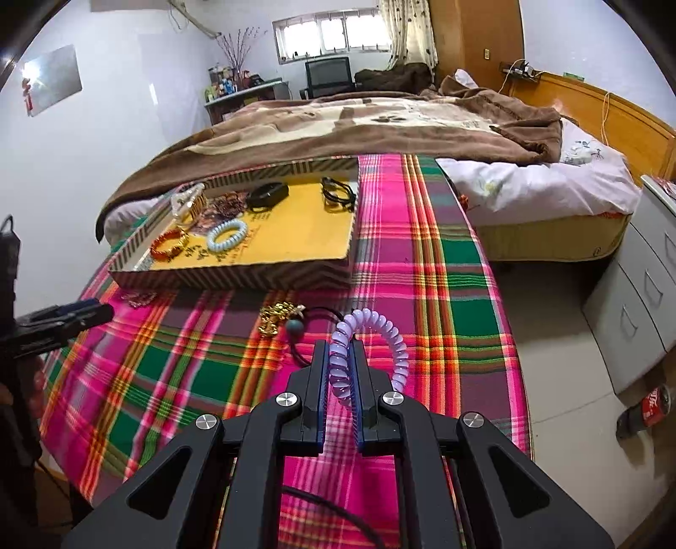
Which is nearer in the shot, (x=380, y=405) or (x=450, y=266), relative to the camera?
(x=380, y=405)

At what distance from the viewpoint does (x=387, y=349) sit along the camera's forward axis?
0.177 metres

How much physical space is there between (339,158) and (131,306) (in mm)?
353

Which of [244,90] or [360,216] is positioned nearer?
[360,216]

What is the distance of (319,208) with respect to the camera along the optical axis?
0.317 meters

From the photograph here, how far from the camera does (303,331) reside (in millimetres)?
195

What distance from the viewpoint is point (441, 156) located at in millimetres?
554

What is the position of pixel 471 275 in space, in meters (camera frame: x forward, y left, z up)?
(0.213, -0.123, 0.008)

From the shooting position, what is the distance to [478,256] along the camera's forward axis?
0.747 ft

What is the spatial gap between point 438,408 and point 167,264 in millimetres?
336

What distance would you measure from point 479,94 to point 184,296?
1697mm

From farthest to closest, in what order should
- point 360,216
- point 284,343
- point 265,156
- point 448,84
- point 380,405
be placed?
point 448,84, point 265,156, point 360,216, point 284,343, point 380,405

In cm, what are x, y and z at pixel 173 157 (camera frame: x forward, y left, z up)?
(69.3, 56.4, 43.6)

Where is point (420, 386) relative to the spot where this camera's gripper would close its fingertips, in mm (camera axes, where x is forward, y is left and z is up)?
(25, -54, -31)

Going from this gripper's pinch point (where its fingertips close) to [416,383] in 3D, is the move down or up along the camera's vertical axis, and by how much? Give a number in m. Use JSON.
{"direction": "down", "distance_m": 0.030}

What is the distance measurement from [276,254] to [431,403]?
201 millimetres

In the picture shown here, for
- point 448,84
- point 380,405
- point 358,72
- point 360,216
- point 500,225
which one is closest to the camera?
point 380,405

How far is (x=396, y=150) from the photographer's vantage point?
1.938ft

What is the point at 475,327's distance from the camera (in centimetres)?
17.7

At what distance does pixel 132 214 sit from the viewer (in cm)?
56.2

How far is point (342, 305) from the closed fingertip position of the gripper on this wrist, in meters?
0.084

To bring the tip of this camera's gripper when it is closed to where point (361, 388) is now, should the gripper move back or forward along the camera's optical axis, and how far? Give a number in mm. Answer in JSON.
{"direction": "back", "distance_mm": 47}

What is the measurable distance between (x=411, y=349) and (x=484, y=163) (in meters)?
0.582

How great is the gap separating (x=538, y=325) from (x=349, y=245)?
2.775 feet

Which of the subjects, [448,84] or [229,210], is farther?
[448,84]

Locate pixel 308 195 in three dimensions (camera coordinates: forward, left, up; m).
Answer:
(0.347, 0.038, 0.123)

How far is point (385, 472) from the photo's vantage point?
0.391 ft
